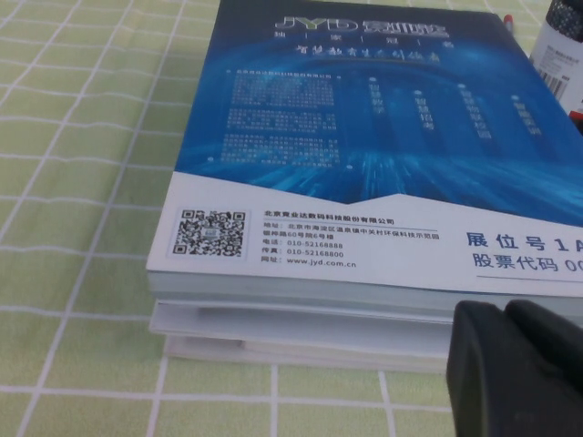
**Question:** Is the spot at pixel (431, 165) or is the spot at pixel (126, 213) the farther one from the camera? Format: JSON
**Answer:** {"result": "spot at pixel (126, 213)"}

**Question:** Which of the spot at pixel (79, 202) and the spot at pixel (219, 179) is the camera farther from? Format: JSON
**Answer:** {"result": "spot at pixel (79, 202)"}

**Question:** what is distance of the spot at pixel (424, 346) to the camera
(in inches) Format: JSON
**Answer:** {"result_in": 9.5}

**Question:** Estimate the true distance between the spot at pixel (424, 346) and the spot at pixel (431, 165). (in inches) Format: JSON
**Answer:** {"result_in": 3.5}

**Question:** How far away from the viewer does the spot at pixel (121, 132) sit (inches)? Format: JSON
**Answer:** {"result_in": 14.6}

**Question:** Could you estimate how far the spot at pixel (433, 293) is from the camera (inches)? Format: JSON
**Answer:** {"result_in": 8.4}

